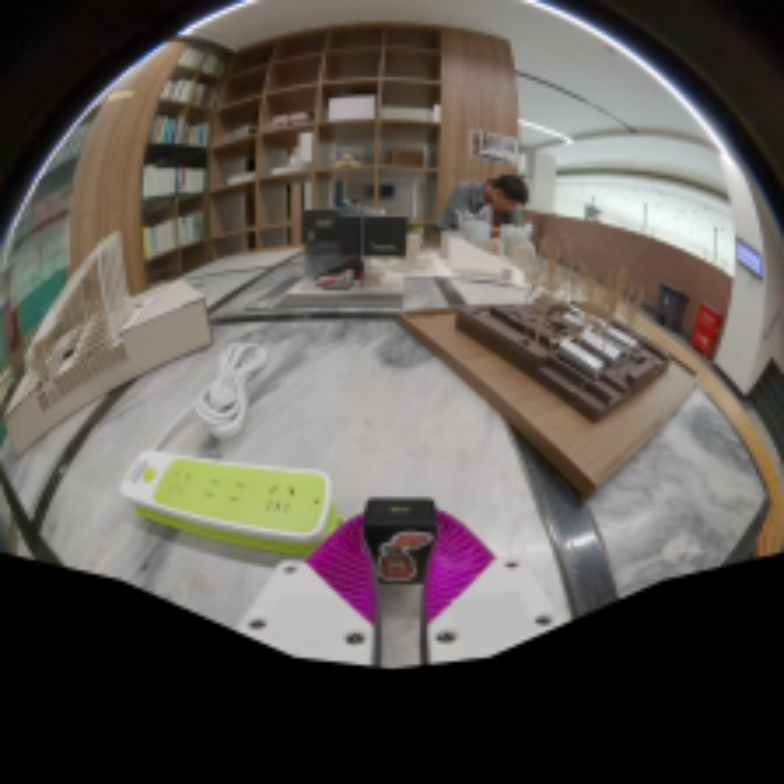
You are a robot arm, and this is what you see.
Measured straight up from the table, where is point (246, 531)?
Approx. 2.8 cm.
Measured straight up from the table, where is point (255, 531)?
Approx. 2.9 cm.
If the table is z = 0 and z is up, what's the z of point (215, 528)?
Approx. 2.3 cm.
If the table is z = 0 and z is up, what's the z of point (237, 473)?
Approx. 3.2 cm.
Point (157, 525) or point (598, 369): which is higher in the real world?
Point (598, 369).
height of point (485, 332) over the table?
Approx. 2.8 cm.
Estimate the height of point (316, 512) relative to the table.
Approx. 3.1 cm.
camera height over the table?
Approx. 20.5 cm.
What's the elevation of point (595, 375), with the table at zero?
Approx. 3.3 cm.
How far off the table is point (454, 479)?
Approx. 0.0 cm.
